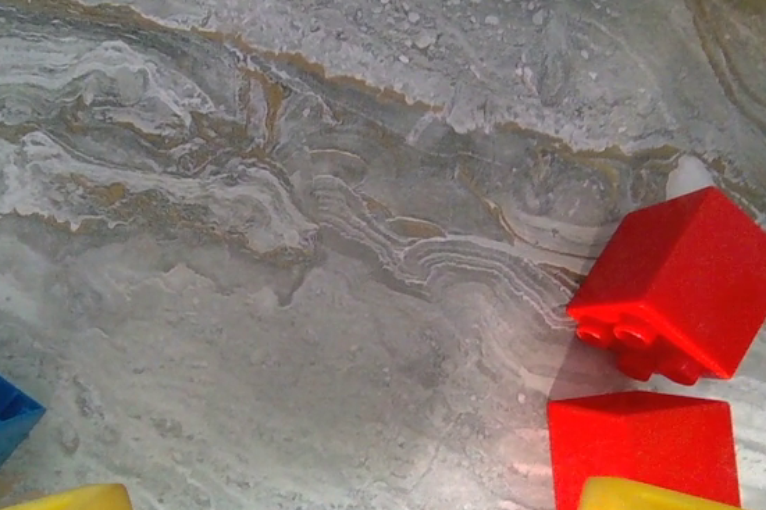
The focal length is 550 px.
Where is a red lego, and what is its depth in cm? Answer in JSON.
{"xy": [679, 292], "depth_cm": 13.2}
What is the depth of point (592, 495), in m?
0.09
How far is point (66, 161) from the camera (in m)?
0.14
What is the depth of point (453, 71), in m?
0.16
